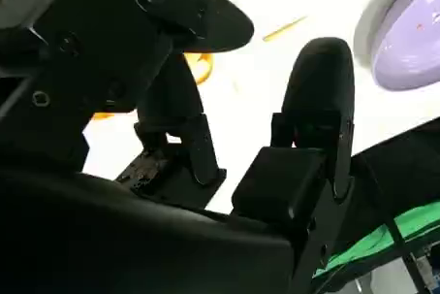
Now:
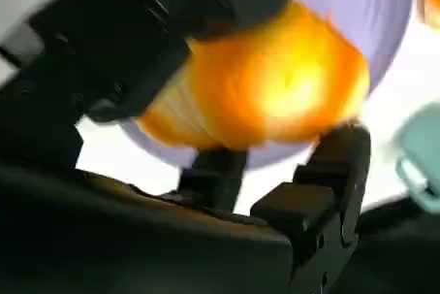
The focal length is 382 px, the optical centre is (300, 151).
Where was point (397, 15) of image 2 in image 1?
out of view
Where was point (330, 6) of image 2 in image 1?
out of view
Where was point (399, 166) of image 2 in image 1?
out of view
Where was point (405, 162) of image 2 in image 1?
out of view
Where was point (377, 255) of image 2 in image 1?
out of view
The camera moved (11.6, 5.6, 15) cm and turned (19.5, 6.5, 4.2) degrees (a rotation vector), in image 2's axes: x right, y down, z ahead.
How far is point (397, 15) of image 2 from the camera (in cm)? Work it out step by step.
In image 1: out of view, so can't triangulate
Estimated depth ≈ 25.4 cm
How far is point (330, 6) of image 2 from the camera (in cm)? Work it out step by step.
In image 1: out of view, so can't triangulate
Estimated depth ≈ 24.5 cm
